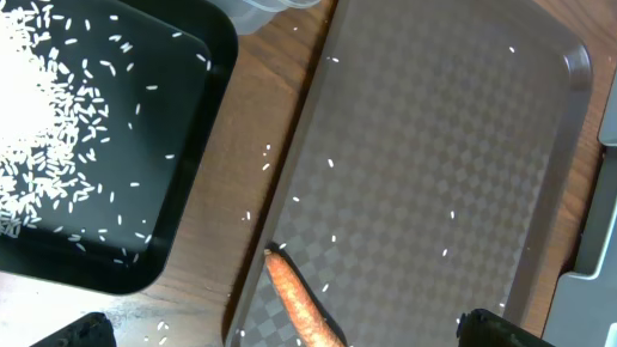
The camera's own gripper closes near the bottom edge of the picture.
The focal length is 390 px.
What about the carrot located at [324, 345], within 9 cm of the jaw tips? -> no
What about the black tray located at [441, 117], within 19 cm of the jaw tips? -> no
